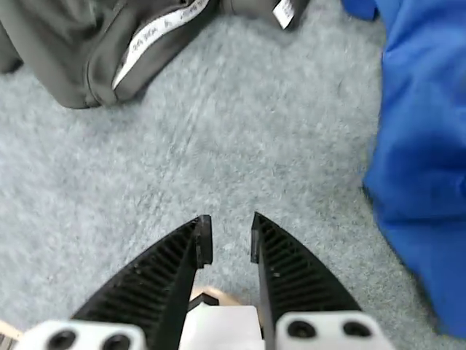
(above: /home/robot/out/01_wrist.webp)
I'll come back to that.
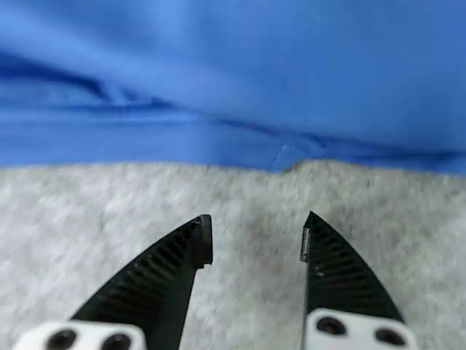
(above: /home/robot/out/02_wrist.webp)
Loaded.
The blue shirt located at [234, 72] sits 5.6 inches from the camera.
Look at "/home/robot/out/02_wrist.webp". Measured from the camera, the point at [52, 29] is 5.4 inches away.
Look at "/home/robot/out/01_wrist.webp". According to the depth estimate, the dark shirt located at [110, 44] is 8.9 inches from the camera.
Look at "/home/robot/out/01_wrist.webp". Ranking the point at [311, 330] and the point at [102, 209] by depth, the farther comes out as the point at [102, 209].
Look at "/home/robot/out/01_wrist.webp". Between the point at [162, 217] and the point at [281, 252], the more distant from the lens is the point at [162, 217].
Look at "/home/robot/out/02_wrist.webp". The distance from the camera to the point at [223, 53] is 5.5 inches.
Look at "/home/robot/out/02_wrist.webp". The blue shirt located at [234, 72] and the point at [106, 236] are 3.8 inches apart.
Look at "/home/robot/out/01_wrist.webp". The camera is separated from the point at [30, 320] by 10.1 inches.
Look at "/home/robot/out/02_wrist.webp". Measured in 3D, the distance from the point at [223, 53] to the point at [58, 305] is 5.9 inches.
